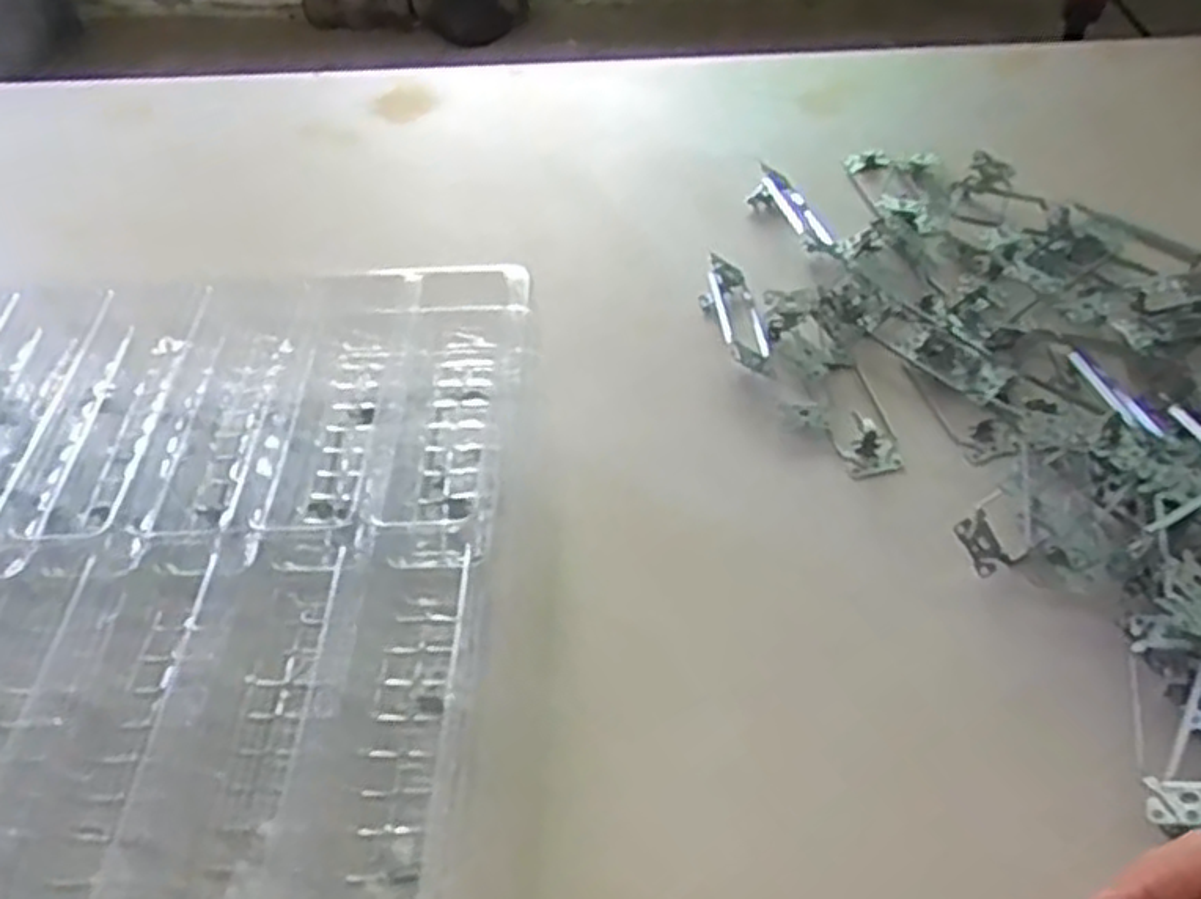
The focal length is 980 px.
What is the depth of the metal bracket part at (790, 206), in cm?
71.9
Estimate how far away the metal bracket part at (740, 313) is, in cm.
65.4
